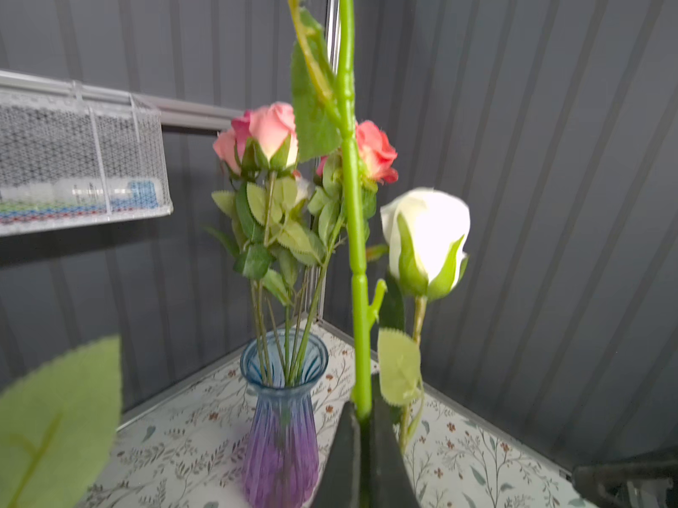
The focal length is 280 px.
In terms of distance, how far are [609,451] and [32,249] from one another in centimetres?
90.6

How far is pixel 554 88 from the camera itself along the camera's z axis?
39.8cm

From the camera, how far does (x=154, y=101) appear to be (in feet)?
1.352

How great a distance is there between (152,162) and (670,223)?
66.1 cm

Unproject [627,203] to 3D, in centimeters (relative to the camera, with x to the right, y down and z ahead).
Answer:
(41.4, -6.8, 37.3)

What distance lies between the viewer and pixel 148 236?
0.472 metres

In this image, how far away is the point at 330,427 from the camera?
0.510m

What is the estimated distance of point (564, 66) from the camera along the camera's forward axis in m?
0.386

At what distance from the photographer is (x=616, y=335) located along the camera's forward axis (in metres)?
0.413

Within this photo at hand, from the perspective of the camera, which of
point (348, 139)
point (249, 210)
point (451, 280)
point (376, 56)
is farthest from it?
point (376, 56)

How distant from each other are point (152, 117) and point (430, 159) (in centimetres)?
43.8

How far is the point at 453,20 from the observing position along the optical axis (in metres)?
0.465

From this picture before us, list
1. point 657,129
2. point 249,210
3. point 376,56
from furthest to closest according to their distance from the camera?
point 376,56
point 657,129
point 249,210

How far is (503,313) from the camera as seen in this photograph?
516 mm

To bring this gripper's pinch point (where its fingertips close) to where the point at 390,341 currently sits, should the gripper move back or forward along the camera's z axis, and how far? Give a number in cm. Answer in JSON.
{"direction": "forward", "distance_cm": 4.0}

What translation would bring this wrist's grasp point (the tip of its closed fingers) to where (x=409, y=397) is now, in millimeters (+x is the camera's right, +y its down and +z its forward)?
(28, 16, 45)

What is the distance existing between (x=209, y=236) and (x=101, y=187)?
0.226 m

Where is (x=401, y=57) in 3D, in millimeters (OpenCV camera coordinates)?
(122, -349, 534)

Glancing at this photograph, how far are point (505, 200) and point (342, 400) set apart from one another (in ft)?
1.520

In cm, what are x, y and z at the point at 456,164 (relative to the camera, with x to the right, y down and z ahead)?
(21.9, -15.6, 51.2)

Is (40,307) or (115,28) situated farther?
(40,307)

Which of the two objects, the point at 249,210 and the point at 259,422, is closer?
the point at 249,210

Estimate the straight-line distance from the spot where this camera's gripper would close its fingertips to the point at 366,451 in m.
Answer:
0.018

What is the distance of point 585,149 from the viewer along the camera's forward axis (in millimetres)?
390

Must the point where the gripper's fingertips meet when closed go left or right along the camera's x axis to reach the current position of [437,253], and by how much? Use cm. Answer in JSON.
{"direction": "right", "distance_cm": 4.6}

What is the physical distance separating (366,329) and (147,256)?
0.498m

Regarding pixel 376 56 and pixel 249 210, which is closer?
pixel 249 210
